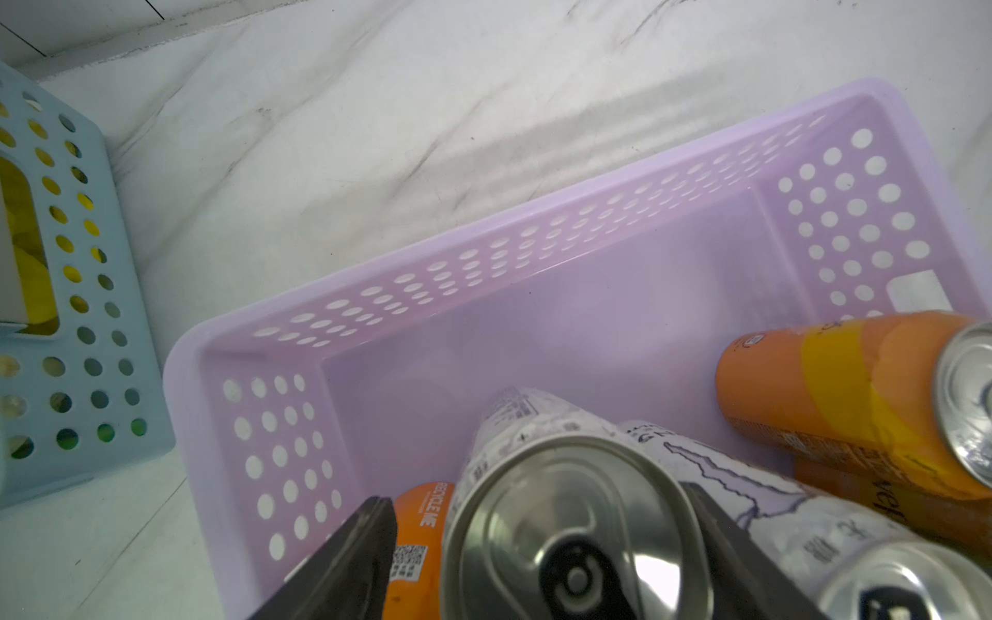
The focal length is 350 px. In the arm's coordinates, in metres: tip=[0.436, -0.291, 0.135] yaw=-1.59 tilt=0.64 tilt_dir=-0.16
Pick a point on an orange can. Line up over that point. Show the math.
Orange can: at (869, 392)
Going straight down, the gripper lands at: (513, 508)
Error right in the picture ≈ 0.132 m
Error up in the picture ≈ 0.028 m
Picture right, in the arm's axes = (cos(yaw), sin(yaw)) = (cos(-1.59), sin(-1.59)) = (-0.019, -1.000)
Picture up, in the arm's axes = (-sin(yaw), cos(yaw)) = (1.000, -0.019)
Move = error right × picture right + error up × picture up = 0.132 × (-0.019, -1.000) + 0.028 × (1.000, -0.019) = (0.025, -0.133) m
Target = tip + move = (0.436, -0.291) + (0.025, -0.133) = (0.461, -0.424) m
Distance to move = √(0.025² + (-0.133)²) = 0.135 m
Lined up before moving (within 0.02 m)? 0.135 ≥ 0.02, so no
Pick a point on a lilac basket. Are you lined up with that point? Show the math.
Lilac basket: at (797, 220)
Going straight down, the gripper lands at: (513, 508)
Error right in the picture ≈ 0.188 m
Error up in the picture ≈ 0.123 m
Picture right, in the arm's axes = (cos(yaw), sin(yaw)) = (cos(-1.59), sin(-1.59)) = (-0.019, -1.000)
Picture up, in the arm's axes = (-sin(yaw), cos(yaw)) = (1.000, -0.019)
Move = error right × picture right + error up × picture up = 0.188 × (-0.019, -1.000) + 0.123 × (1.000, -0.019) = (0.119, -0.190) m
Target = tip + move = (0.436, -0.291) + (0.119, -0.190) = (0.555, -0.481) m
Distance to move = √(0.119² + (-0.190)²) = 0.224 m
Lined up (within 0.02 m)? 0.224 ≥ 0.02, so no
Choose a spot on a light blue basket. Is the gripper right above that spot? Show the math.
Light blue basket: at (101, 343)
Going straight down, the gripper lands at: (513, 508)
Error right in the picture ≈ -0.188 m
Error up in the picture ≈ 0.048 m
Picture right, in the arm's axes = (cos(yaw), sin(yaw)) = (cos(-1.59), sin(-1.59)) = (-0.019, -1.000)
Picture up, in the arm's axes = (-sin(yaw), cos(yaw)) = (1.000, -0.019)
Move = error right × picture right + error up × picture up = -0.188 × (-0.019, -1.000) + 0.048 × (1.000, -0.019) = (0.052, 0.187) m
Target = tip + move = (0.436, -0.291) + (0.052, 0.187) = (0.488, -0.104) m
Distance to move = √(0.052² + 0.187²) = 0.194 m
Lined up (within 0.02 m)? 0.194 ≥ 0.02, so no
